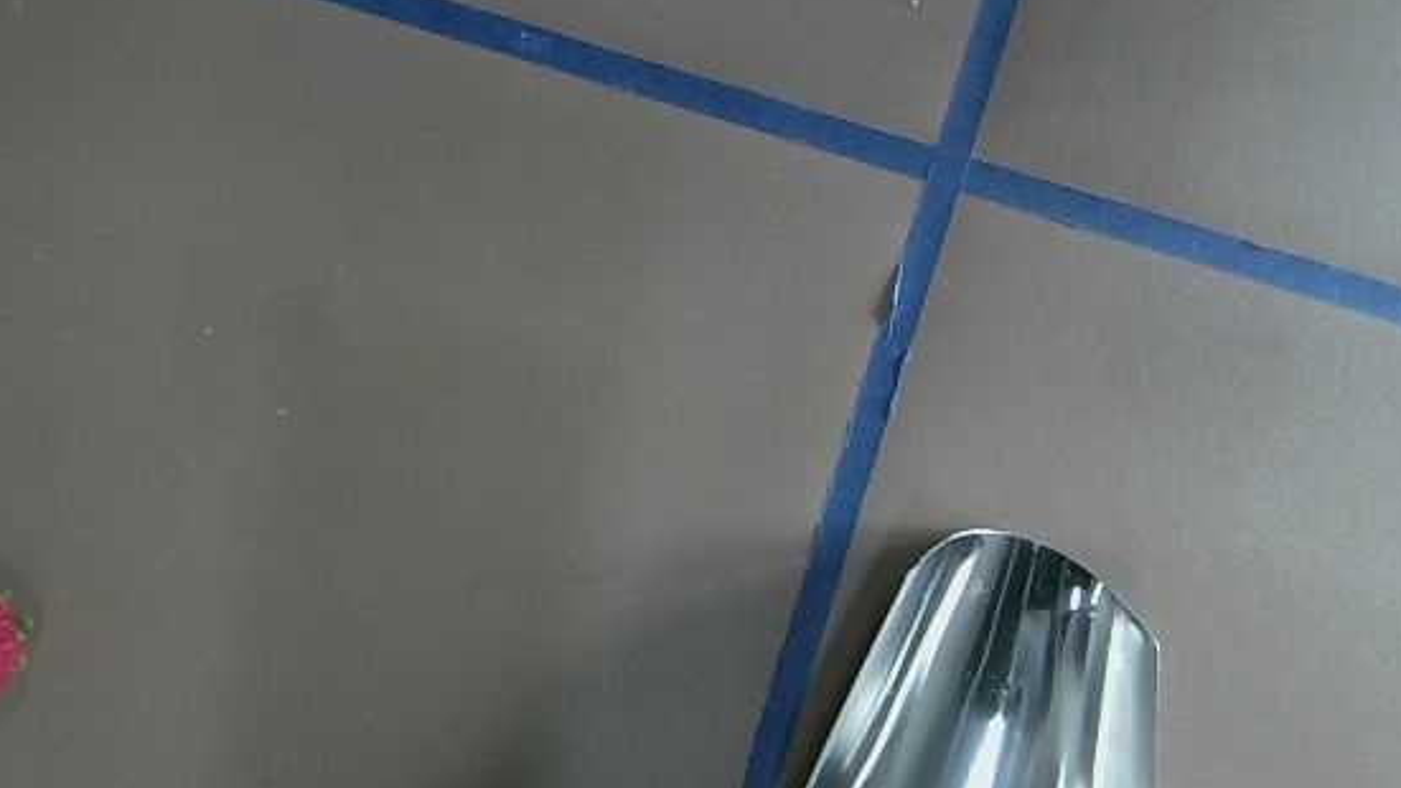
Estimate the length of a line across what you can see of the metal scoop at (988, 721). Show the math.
Actual size ≈ 8.7 cm
Endpoints: (835, 721), (1155, 721)
Size in the image = 1155 - 835 = 320 px
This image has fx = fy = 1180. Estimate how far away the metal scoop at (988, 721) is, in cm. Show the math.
Distance from the camera = focal length × actual size / size in the image = 1180 × 8.7 / 320 = 32.1 cm
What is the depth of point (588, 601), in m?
0.332
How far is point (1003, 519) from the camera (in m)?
0.333
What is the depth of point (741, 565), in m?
0.332
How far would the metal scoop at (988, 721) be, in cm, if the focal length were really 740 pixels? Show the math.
Distance from the camera = focal length × actual size / size in the image = 740 × 8.7 / 320 = 20.1 cm
